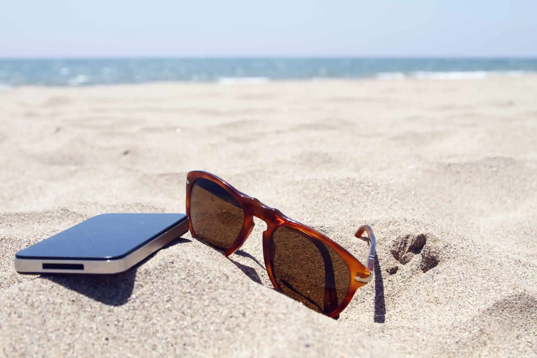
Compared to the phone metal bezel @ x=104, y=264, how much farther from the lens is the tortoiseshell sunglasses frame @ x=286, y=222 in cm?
Approx. 6.3 centimetres.
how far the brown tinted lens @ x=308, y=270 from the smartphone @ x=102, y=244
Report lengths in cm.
Approx. 12.7 centimetres.
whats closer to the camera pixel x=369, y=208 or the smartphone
The smartphone.
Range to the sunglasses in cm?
Approx. 45.2 centimetres.
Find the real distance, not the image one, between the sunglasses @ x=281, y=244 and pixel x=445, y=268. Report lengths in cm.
Approx. 11.2 centimetres.
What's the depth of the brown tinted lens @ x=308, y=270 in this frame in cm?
Approx. 44.4 centimetres.
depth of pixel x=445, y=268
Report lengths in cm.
Approx. 47.4 centimetres.
